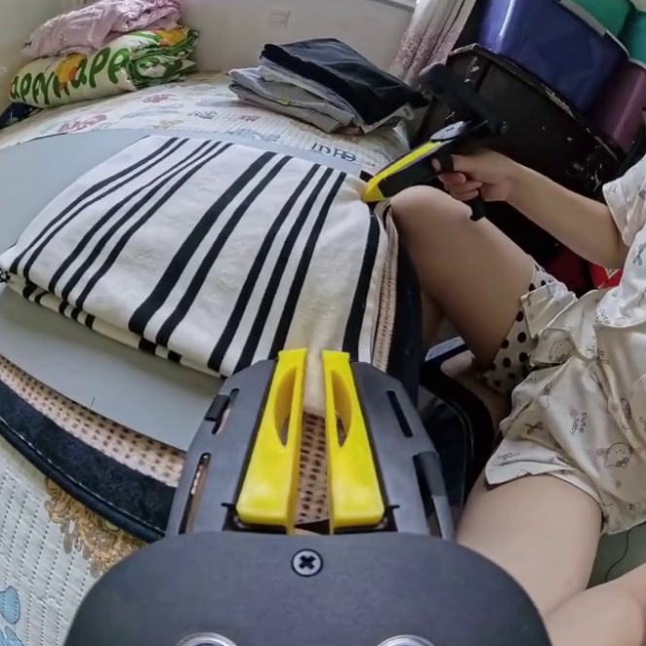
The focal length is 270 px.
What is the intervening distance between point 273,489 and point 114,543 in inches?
4.83

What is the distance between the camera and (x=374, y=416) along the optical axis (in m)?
0.086

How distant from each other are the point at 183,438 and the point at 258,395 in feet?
0.222

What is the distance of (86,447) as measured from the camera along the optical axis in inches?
4.04

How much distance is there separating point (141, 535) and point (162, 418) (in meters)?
0.065

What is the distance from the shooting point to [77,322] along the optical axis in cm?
14.4

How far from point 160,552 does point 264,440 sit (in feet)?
0.143

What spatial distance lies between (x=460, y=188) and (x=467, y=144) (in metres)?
0.055

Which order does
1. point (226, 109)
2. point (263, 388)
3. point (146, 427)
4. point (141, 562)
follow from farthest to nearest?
point (226, 109) → point (146, 427) → point (263, 388) → point (141, 562)

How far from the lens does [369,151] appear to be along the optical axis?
20.77 inches

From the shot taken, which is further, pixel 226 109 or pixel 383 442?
pixel 226 109

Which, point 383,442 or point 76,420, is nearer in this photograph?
point 383,442

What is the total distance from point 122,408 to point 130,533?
0.069 metres

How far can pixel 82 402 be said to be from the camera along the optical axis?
4.54 inches

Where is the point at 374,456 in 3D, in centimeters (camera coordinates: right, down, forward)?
(1.5, 3.8, 7.3)

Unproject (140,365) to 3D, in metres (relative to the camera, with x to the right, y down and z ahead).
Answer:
(-0.109, 0.023, 0.140)

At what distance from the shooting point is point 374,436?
7.9 cm

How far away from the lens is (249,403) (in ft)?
0.292

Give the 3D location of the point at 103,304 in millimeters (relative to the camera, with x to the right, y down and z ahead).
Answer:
(-145, -15, 147)

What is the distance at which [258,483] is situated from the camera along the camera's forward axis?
6.4 centimetres

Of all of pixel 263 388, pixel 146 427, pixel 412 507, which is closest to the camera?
pixel 412 507

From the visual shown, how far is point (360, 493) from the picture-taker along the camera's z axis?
6.2 centimetres
